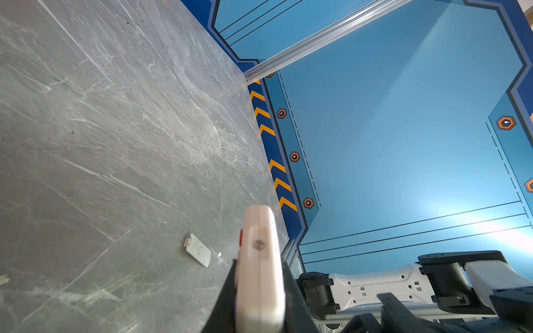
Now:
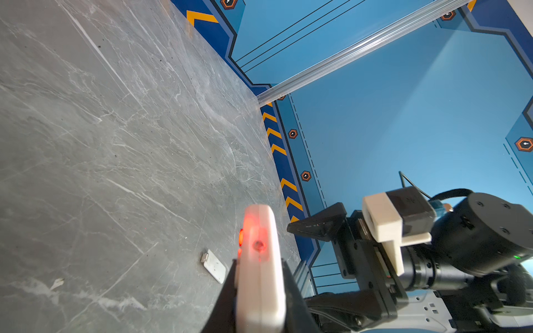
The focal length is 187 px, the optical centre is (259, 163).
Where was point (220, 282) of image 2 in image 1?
[205, 266]
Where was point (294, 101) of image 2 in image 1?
[283, 79]
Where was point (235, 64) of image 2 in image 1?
[219, 35]
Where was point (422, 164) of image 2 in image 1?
[408, 143]
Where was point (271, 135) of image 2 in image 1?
[259, 115]
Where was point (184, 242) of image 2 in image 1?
[163, 227]
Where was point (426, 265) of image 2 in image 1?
moved
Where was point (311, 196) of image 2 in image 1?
[300, 177]
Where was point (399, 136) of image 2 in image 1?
[387, 115]
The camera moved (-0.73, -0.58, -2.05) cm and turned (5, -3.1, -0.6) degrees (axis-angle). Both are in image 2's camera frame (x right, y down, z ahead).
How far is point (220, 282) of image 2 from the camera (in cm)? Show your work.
Match in image 1: (205, 266)
Lens distortion: small, but non-square pixels can throw off triangulation
Depth ≈ 30.4 cm
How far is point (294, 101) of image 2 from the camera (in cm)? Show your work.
Match in image 1: (283, 79)
Lens distortion: small, but non-square pixels can throw off triangulation
Depth ≈ 90.6 cm
